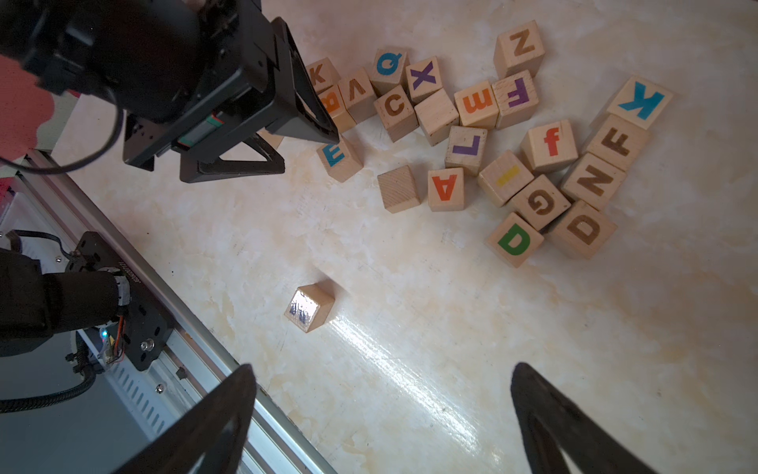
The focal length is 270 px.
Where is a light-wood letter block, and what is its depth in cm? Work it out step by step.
Pixel: (503, 178)
Endpoints: (491, 163), (516, 192)
Size in the image = √((516 − 491)² + (192 − 163)²) = 38 px
Physical size ≈ 2.9 cm
Depth = focal length × physical size ÷ size in the image = 270 × 2.9 ÷ 38 = 20.6 cm
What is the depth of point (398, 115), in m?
0.237
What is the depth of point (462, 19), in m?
0.262
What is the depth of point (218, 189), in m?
0.322
